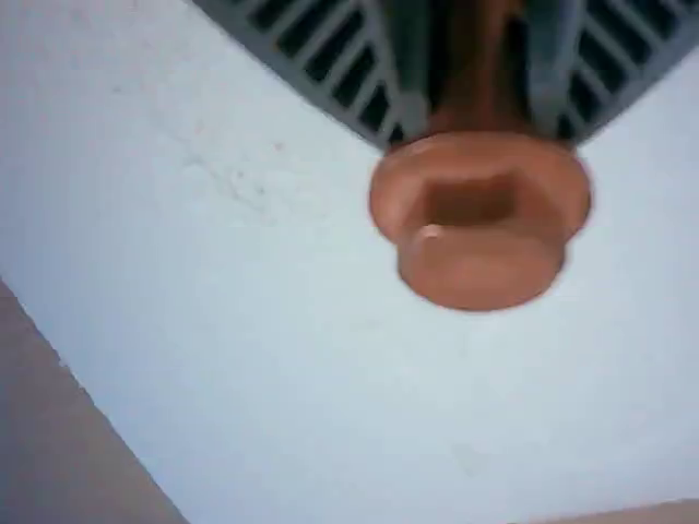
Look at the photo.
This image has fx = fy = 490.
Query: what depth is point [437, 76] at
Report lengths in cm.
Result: 7.4 centimetres
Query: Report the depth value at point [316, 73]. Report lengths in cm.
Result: 6.6 centimetres
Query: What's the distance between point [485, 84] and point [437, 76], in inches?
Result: 0.3 inches
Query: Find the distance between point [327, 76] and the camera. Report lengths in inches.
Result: 2.6 inches
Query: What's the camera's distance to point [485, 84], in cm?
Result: 7.2 centimetres
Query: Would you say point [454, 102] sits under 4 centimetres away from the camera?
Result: nope
